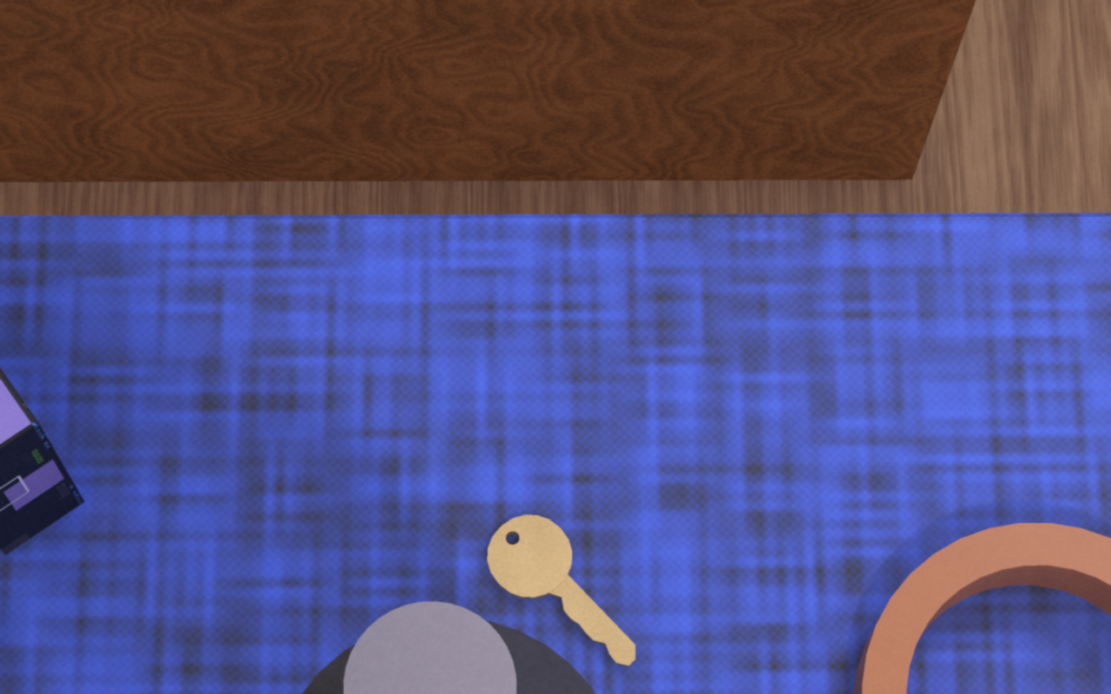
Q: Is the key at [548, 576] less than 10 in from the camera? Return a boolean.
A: false
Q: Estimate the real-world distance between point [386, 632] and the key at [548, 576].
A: 12.2 in
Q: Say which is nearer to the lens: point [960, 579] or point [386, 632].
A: point [386, 632]
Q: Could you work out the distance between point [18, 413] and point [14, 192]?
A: 42.0 in
